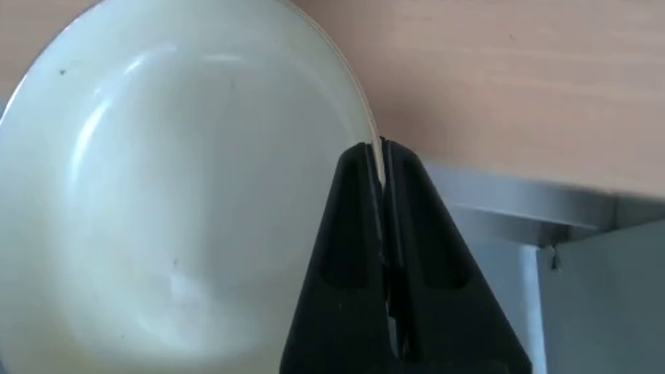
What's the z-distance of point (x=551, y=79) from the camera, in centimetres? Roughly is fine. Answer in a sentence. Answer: In camera coordinates, point (x=551, y=79) has a depth of 21 cm.
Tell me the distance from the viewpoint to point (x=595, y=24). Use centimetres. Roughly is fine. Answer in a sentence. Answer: The estimated depth of point (x=595, y=24) from the camera is 21 cm.
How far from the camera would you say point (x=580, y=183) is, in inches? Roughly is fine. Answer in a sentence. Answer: From the lens, point (x=580, y=183) is about 8 in away.
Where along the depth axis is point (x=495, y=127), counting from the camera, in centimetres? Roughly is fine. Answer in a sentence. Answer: Seen from the camera, point (x=495, y=127) lies at a depth of 21 cm.
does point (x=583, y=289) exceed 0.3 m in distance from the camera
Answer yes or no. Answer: Yes
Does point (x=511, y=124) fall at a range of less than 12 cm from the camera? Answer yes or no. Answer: No
